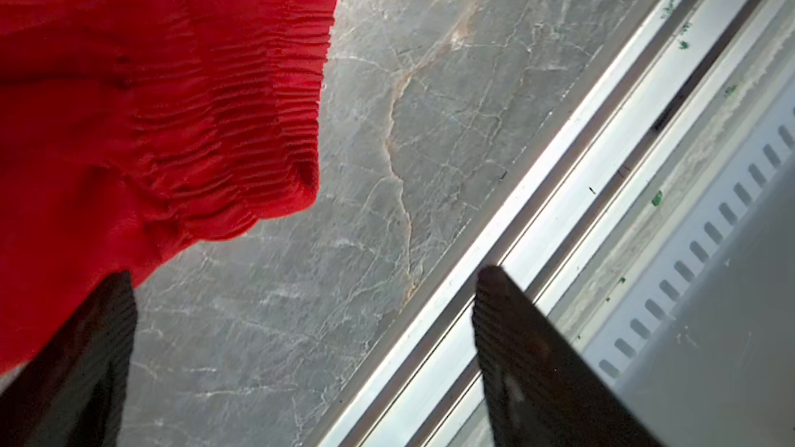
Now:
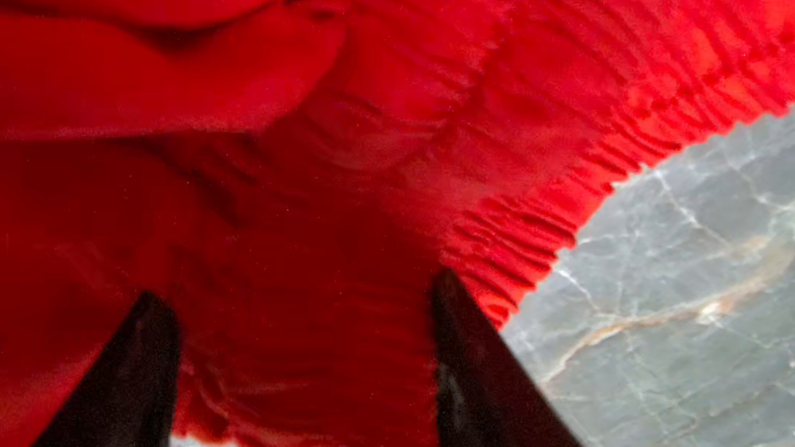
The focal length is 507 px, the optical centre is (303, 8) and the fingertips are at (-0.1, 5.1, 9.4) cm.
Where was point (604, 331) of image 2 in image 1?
[402, 83]
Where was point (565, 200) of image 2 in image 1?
out of view
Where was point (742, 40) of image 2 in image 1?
out of view
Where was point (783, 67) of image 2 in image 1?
out of view
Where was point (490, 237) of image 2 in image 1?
[282, 41]
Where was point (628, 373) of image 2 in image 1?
[435, 105]
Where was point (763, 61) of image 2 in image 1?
out of view
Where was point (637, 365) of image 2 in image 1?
[437, 97]
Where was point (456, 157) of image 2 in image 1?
out of view
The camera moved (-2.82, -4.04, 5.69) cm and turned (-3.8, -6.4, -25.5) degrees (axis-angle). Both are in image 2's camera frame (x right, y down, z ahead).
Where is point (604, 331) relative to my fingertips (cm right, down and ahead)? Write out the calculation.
Same point in image 1: (402, 83)
Lens distortion: small
Without the rotation = (402, 83) rotated by (3.8, 6.4, 25.5) degrees = (423, 100)
Shift in y = 100 - 331 = -231 px
Pixels from centre = 100 - 8 = 92 px
Depth = (focal length · move down - pixels from centre · move ahead) / shift = (507 · (-4.04) - 92 · 5.69) / (-231) = (-2048.28 - 523.48) / (-231) = -2571.76 / (-231) = 11.1 cm
Right of the camera ≈ 6.6 cm
Down from the camera ≈ 6.6 cm
Offset = (right, down, depth) - fingertips = (6.6, 6.6, 11.1) - (-0.1, 5.1, 9.4) = (6.7, 1.5, 1.7) cm
Between the fingers? no
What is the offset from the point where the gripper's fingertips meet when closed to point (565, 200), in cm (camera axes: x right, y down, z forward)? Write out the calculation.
Same point in image 1: out of view, so can't triangulate
Depth ≈ 8.9 cm
Right of the camera ≈ 4.6 cm
Down from the camera ≈ 3.1 cm
Offset = (right, down, depth) - fingertips = (4.6, 3.1, 8.9) - (-0.1, 5.1, 9.4) = (4.7, -2.0, -0.5) cm
Between the fingers? no
